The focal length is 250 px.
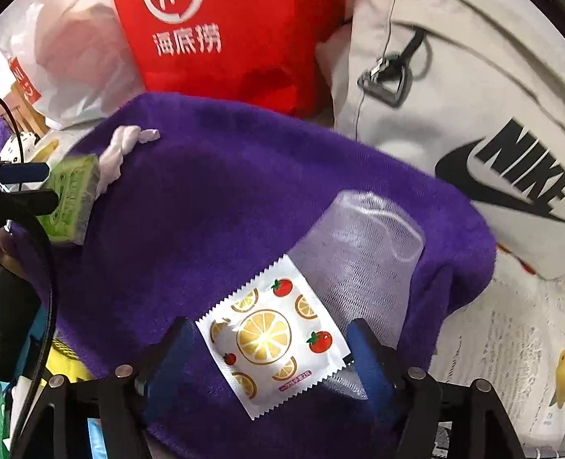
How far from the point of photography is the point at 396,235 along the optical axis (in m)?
0.14

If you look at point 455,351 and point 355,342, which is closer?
point 355,342

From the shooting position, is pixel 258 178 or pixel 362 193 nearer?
pixel 362 193

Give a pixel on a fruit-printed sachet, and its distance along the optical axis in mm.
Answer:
(274, 341), 116 mm

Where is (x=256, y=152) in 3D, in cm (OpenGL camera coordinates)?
(-2.1, 6.3, -19.8)

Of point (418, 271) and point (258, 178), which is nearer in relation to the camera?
point (418, 271)

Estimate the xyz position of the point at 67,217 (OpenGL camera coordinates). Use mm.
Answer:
(-162, 14, -140)

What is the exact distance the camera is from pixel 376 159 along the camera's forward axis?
0.16 metres

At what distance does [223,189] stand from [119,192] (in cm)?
9.4

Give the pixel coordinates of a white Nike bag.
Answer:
[471,111]

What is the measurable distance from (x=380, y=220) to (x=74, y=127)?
44.7cm

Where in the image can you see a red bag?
[233, 37]

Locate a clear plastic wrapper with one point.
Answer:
(364, 251)

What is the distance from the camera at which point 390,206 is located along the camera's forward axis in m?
0.14

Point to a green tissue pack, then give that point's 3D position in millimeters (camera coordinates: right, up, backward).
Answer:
[73, 199], at (-160, 28, -145)

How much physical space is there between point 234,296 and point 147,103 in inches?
9.15

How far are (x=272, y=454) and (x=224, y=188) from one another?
0.570 ft

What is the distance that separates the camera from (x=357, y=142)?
16.7 centimetres

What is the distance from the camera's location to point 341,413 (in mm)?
100

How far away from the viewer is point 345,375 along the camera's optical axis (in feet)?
0.36

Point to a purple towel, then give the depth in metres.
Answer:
(233, 206), 0.175 metres

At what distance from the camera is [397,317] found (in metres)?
0.12

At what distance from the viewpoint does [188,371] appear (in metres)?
0.11
